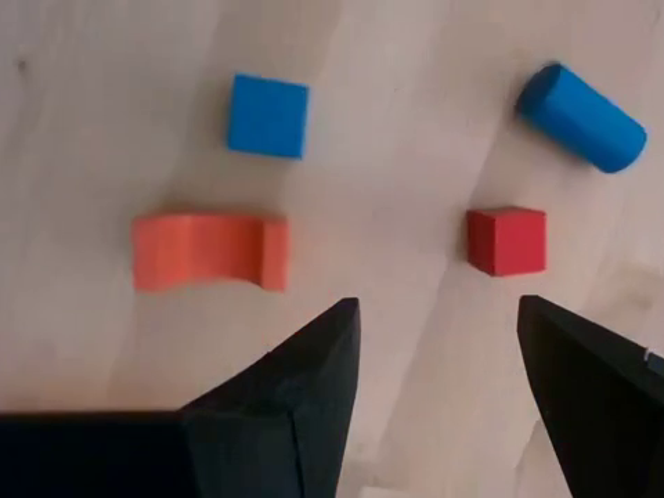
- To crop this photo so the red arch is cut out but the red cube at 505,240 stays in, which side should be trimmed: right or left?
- left
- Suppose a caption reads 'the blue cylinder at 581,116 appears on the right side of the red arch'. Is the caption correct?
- yes
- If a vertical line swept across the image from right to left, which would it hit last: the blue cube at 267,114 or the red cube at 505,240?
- the blue cube
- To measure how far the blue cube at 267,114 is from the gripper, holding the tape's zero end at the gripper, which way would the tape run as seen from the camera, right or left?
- left
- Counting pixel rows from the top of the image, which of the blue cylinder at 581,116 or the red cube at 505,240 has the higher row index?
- the red cube
